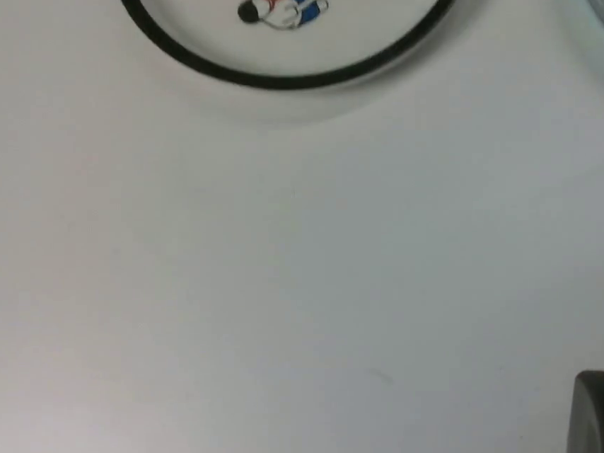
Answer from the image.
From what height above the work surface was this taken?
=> roughly 0.302 metres
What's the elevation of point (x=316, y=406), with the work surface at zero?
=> roughly 0.000 metres
